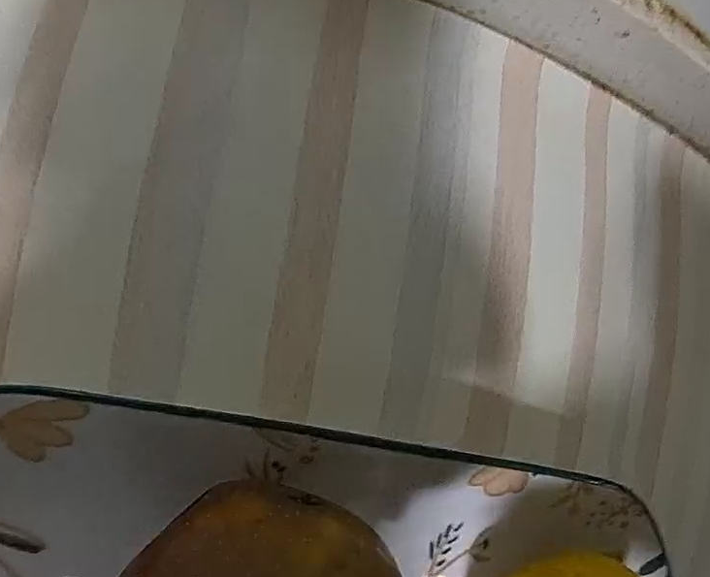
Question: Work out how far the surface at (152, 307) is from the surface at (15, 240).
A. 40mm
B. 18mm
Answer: A

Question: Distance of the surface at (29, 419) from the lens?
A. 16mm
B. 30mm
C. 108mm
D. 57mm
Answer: C

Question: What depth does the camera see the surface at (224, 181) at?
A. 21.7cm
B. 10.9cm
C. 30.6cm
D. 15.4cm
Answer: D

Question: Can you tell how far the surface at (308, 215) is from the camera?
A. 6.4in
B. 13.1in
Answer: A

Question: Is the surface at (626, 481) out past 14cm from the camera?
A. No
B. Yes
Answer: B

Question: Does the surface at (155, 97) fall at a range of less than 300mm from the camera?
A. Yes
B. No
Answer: A

